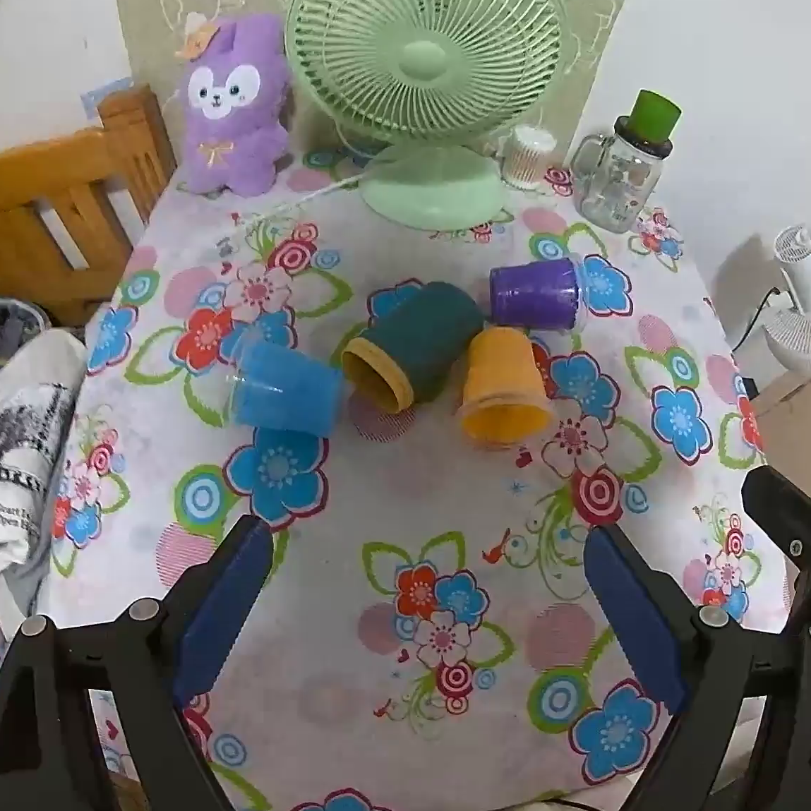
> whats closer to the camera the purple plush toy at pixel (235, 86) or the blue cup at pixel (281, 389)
the blue cup
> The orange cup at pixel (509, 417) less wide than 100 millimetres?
yes
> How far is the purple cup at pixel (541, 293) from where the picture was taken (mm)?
356 millimetres
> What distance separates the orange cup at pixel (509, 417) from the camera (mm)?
342 millimetres
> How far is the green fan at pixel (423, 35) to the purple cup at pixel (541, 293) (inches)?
9 inches
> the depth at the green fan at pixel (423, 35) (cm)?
22 centimetres
